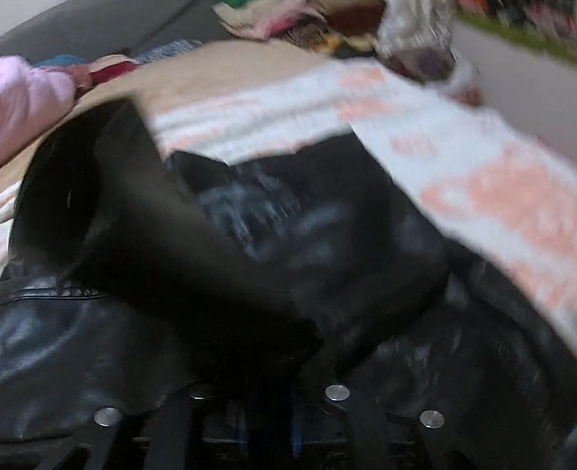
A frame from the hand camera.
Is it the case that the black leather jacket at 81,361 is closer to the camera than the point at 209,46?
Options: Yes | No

Yes

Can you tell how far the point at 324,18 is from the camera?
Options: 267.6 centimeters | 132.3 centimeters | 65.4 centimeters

132.3 centimeters

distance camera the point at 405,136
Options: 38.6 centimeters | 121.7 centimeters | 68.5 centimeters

38.6 centimeters

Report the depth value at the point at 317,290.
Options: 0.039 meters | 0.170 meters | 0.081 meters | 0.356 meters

0.170 meters

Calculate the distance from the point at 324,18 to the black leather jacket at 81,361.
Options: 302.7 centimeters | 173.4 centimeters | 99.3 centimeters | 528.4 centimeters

173.4 centimeters

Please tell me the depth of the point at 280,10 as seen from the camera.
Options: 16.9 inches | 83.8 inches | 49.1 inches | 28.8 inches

49.1 inches

